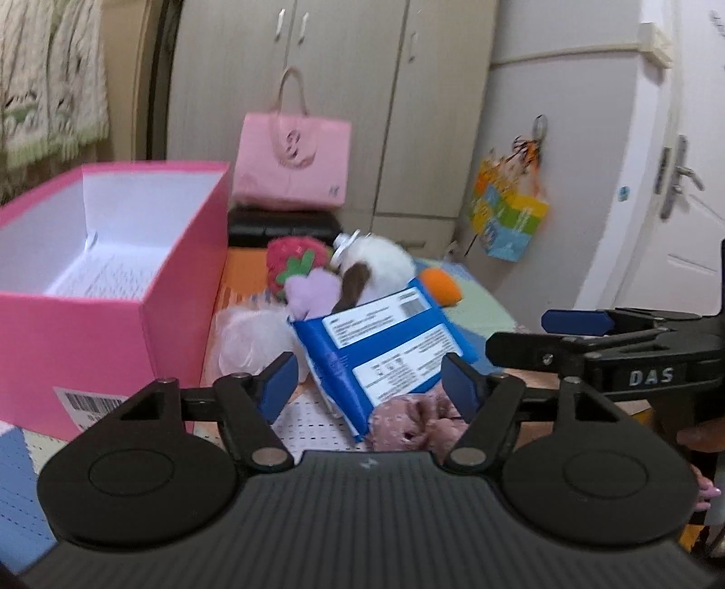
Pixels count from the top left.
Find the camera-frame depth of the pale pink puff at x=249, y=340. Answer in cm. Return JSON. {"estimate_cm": 19}
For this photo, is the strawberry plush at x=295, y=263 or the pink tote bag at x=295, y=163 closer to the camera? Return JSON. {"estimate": "strawberry plush"}
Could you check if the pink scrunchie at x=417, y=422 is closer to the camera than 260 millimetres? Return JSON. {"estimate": true}
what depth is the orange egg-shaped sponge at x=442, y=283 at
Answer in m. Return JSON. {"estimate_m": 0.35}
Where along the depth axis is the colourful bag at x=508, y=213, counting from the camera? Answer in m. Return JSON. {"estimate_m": 0.81}
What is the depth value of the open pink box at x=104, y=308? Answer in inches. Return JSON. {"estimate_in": 4}
